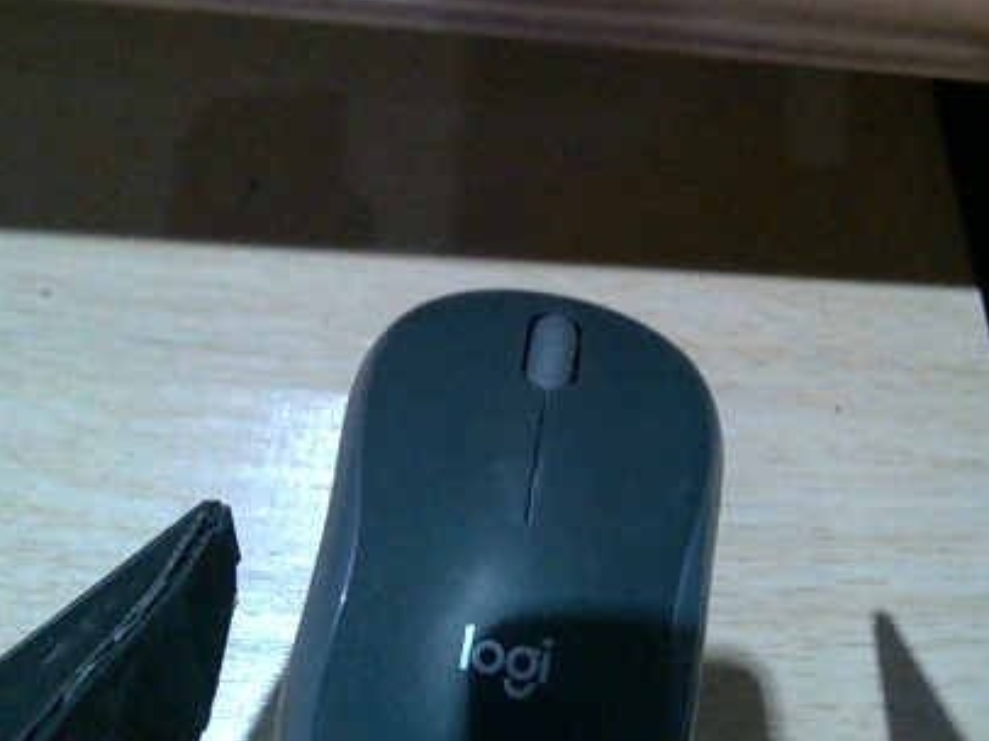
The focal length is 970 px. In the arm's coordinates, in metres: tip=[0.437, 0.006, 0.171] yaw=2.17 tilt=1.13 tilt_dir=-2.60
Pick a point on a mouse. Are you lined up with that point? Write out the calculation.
Mouse: pixel (510, 581)
Where the gripper would land, going straight down: (592, 595)
Offset right in the picture ≈ -0.010 m
Offset up in the picture ≈ 0.002 m
Picture right, in the arm's axes = (cos(yaw), sin(yaw)) = (cos(2.17), sin(2.17)) = (-0.564, 0.826)
Picture up, in the arm's axes = (-sin(yaw), cos(yaw)) = (-0.826, -0.564)
Move = offset right × picture right + offset up × picture up = -0.010 × (-0.564, 0.826) + 0.002 × (-0.826, -0.564) = (0.004, -0.009) m
New position = tip + move = (0.437, 0.006) + (0.004, -0.009) = (0.441, -0.003) m
Length of the move = √(0.004² + (-0.009)²) = 0.010 m
Lined up (within 0.02 m)? 0.010 < 0.02, so yes
